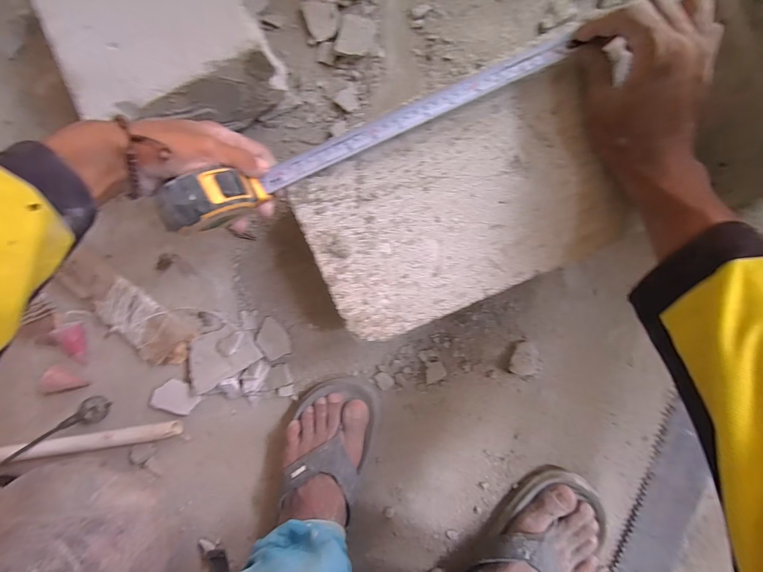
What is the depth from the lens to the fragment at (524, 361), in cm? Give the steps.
Edges: (524, 340), (524, 377)
Actual span across the line of sight ≈ 4.5 cm
Span in pixels = 377 - 340 = 37 px
Focal length ≈ 350 px
Distance from the camera = focal length · actual span / span in pixels = 350 · 4.5 / 37 = 42.6 cm
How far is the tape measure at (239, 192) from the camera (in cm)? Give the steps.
Edges: (158, 208), (573, 47)
Actual span across the line of sight ≈ 41.3 cm
Span in pixels = √((573 - 158)² + (208 - 47)²) = 445 px
Distance from the camera = focal length · actual span / span in pixels = 350 · 41.3 / 445 = 32.5 cm
